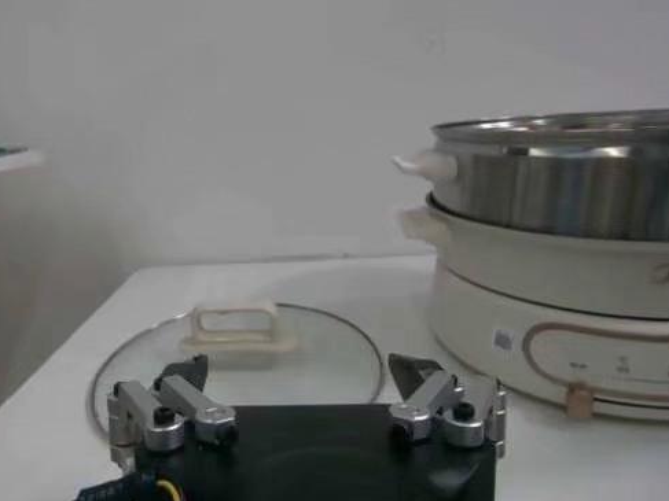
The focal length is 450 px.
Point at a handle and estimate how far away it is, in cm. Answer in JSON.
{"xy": [429, 164], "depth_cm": 39.9}
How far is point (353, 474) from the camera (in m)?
0.135
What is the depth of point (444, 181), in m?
0.402
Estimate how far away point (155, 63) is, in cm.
70.1
